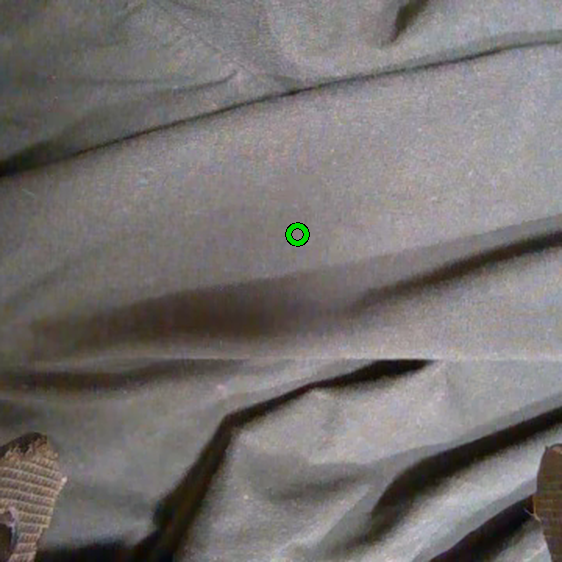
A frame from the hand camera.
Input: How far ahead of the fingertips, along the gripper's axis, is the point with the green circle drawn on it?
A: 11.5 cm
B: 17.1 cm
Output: A
